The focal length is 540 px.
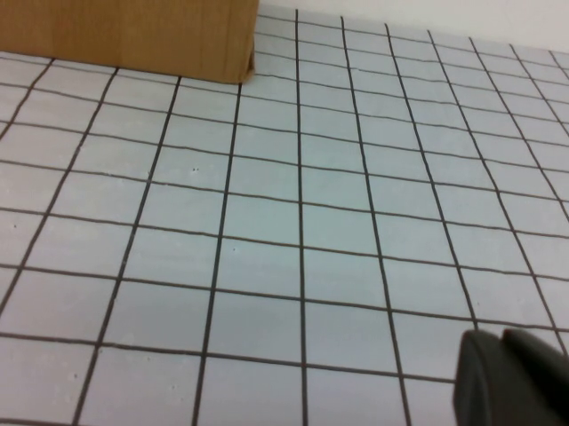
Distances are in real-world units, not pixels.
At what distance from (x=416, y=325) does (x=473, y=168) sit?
0.552 ft

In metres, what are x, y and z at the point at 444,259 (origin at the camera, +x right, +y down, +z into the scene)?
(0.098, 0.021, 0.328)

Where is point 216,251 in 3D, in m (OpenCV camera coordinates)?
(-0.037, 0.015, 0.301)

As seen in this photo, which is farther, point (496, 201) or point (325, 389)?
point (496, 201)

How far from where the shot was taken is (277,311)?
279mm

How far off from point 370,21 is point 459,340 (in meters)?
0.40

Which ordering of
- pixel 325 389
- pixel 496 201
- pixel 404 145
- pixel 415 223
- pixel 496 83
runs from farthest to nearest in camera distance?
pixel 496 83 → pixel 404 145 → pixel 496 201 → pixel 415 223 → pixel 325 389

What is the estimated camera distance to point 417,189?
37.5cm

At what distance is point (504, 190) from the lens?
1.286ft

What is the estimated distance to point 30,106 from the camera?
1.204ft

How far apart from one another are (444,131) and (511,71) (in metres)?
0.17

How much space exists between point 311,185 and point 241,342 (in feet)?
0.44

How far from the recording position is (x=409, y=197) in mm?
367

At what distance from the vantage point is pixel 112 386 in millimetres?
235

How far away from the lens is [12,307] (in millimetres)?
255

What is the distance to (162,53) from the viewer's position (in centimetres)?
41.0

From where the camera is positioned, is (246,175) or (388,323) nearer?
(388,323)

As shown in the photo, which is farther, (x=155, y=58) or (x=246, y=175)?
(x=155, y=58)

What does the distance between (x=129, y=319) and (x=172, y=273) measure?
0.116 ft

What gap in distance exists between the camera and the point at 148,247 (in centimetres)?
29.6

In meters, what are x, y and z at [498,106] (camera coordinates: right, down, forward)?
(0.192, -0.105, 0.483)

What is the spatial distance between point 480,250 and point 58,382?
0.25m

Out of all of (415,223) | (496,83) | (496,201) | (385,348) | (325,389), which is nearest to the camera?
(325,389)
